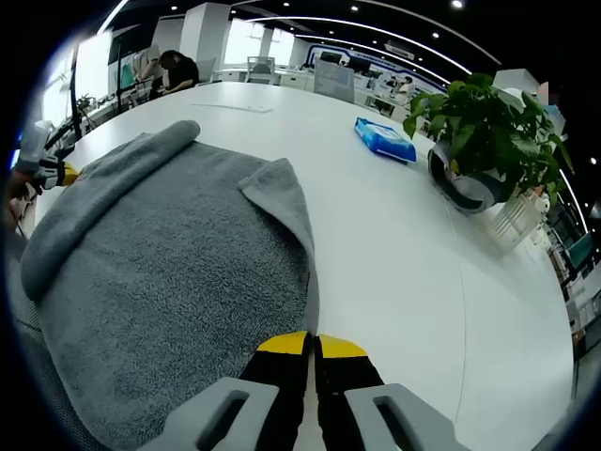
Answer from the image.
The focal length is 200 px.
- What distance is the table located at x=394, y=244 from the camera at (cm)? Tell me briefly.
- Maybe 18.7 centimetres.
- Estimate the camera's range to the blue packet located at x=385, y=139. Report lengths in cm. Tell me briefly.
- About 34.1 centimetres from the camera.
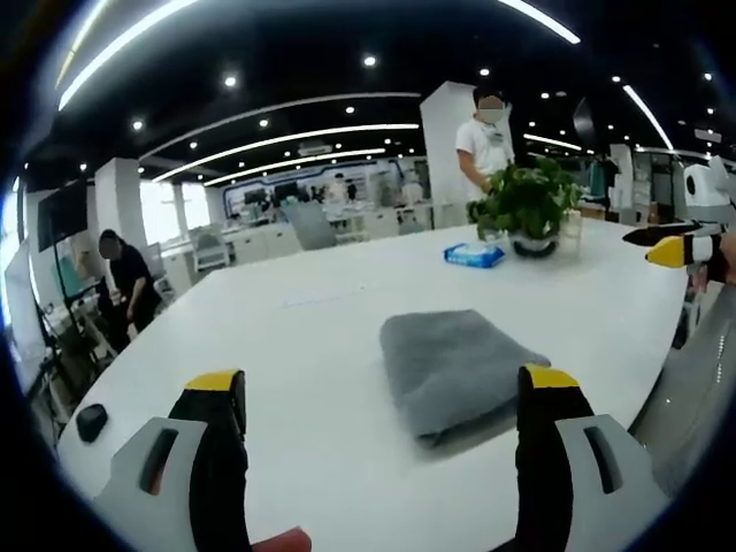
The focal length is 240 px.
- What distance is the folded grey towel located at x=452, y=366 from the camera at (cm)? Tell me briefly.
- Maybe 25.0 centimetres.
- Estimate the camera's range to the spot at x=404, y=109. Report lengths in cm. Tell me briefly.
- About 463.6 centimetres from the camera.
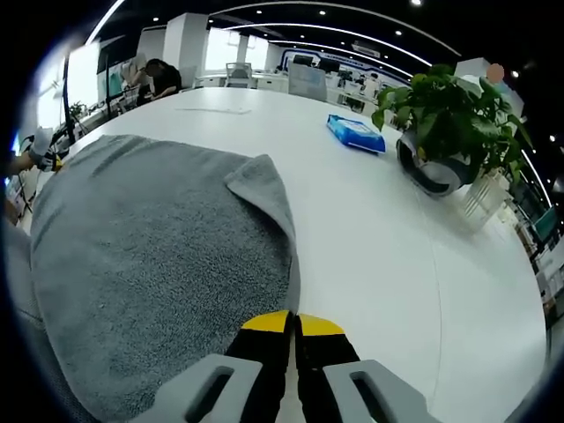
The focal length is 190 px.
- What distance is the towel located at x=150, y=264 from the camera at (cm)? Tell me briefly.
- Maybe 11.7 centimetres.
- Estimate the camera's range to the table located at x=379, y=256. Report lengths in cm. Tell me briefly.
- About 16.4 centimetres from the camera.
